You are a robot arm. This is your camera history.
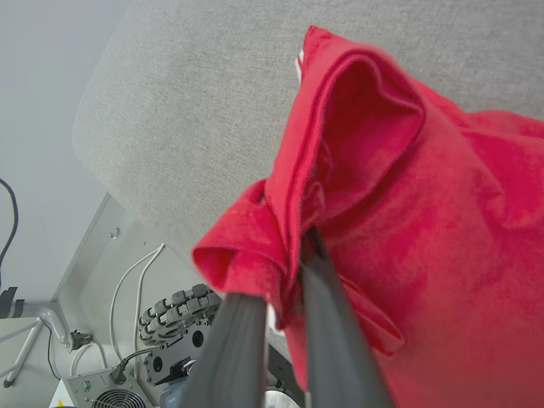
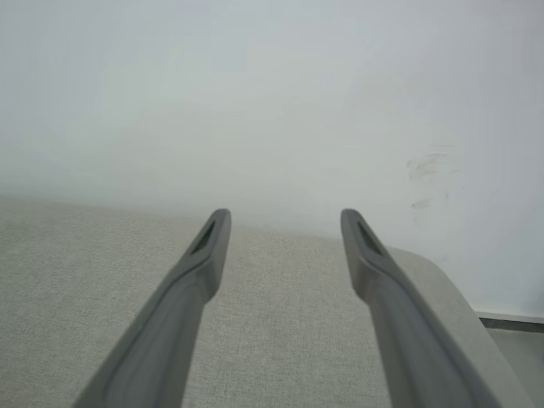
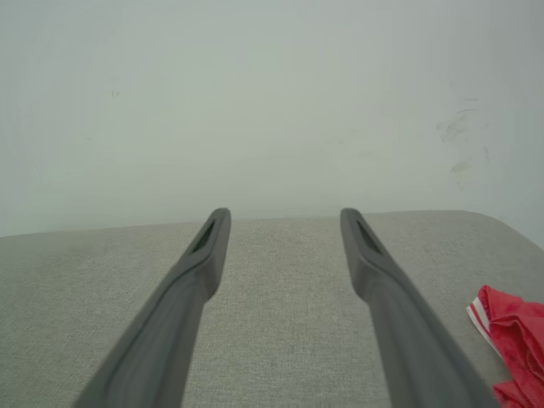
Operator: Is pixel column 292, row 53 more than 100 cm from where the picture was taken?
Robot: Nope
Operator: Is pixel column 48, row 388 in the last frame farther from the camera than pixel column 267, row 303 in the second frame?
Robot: Nope
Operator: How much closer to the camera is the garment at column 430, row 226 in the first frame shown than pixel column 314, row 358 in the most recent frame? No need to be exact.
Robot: 12 cm
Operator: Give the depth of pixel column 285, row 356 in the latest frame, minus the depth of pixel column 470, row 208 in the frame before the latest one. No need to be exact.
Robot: -38 cm
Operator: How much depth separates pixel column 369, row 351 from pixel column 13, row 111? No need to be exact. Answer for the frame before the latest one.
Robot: 32 cm
